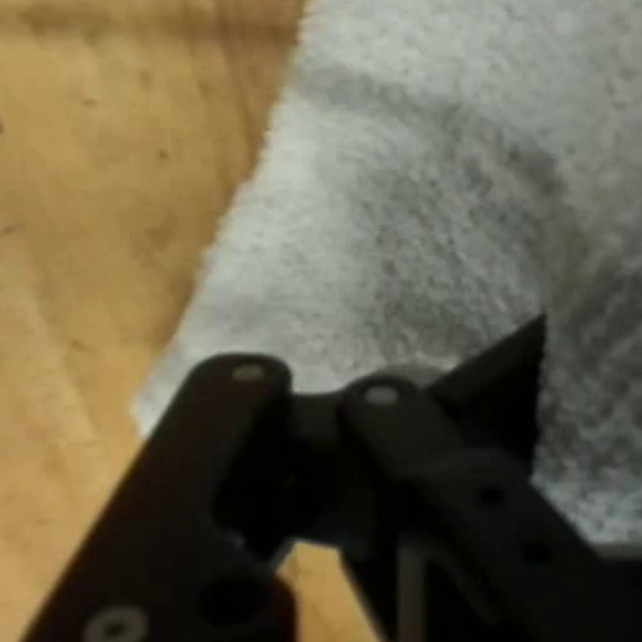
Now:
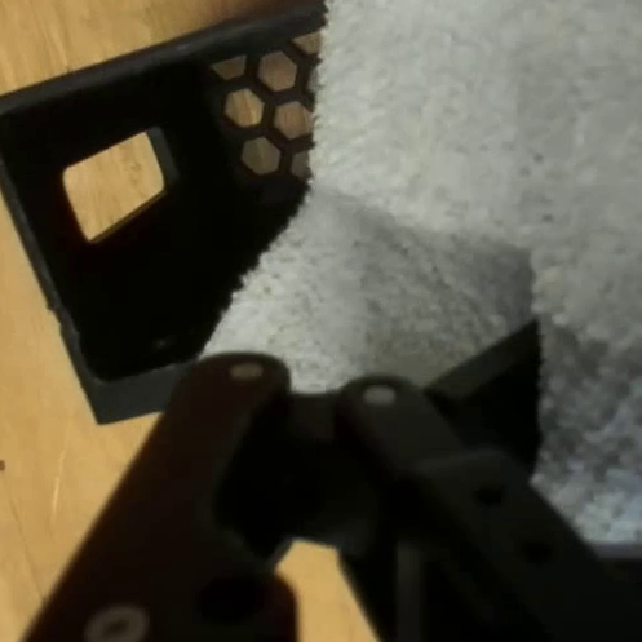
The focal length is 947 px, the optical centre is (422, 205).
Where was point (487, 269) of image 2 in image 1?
moved
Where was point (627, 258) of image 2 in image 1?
moved
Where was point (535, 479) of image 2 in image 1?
on the gripper
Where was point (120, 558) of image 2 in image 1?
on the gripper
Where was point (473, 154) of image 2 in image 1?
moved
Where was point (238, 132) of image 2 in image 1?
out of view
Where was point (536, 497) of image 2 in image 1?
on the gripper
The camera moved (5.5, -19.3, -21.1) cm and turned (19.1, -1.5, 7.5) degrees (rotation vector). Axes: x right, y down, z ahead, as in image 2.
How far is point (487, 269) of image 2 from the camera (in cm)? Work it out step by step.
Match in image 1: it moved, so can't triangulate
Estimated depth ~ 15.4 cm
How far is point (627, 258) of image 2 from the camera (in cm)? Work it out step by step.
Match in image 1: it moved, so can't triangulate
Estimated depth ~ 13.4 cm
